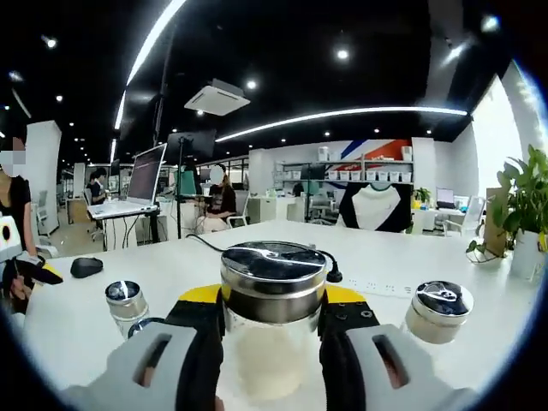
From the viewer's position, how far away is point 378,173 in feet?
12.959

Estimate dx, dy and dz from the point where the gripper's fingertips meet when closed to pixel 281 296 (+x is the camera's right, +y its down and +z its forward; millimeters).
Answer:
(-7, -16, -57)

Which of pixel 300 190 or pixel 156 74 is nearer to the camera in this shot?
pixel 156 74

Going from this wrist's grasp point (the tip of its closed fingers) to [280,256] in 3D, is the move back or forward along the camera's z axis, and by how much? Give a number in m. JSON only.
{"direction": "back", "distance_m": 0.035}

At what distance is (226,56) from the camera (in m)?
1.960

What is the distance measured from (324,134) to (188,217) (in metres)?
4.450

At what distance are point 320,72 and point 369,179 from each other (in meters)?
2.882

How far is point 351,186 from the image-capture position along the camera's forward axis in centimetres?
106.4

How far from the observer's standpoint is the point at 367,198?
0.952 m

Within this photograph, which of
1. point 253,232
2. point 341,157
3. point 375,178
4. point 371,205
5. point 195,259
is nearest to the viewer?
point 195,259

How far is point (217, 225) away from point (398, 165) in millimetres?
4418

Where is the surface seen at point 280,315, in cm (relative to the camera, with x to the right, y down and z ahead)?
(0.4, 5.0, 7.1)

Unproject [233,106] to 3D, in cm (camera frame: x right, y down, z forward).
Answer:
(-71.8, -181.7, 292.3)

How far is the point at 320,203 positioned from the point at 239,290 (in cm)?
451.4

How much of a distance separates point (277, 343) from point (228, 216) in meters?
2.152

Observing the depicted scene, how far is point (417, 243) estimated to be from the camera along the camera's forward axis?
53.6cm

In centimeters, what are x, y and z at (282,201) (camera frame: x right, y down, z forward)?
(18.9, -7.1, 352.1)

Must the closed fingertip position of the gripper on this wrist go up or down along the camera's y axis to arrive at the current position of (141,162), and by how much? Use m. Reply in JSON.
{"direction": "up", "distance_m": 0.252}

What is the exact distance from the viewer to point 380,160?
3988mm

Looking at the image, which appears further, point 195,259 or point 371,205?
point 371,205

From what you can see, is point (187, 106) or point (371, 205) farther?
point (187, 106)

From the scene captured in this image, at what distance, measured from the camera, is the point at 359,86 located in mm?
2528

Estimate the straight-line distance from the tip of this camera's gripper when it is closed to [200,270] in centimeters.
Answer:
31.9

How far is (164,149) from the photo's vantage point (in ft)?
1.841

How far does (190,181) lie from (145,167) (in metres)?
1.042

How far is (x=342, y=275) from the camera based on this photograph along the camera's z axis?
0.365 meters

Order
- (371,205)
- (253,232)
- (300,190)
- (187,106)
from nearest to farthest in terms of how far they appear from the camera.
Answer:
(253,232) → (371,205) → (187,106) → (300,190)
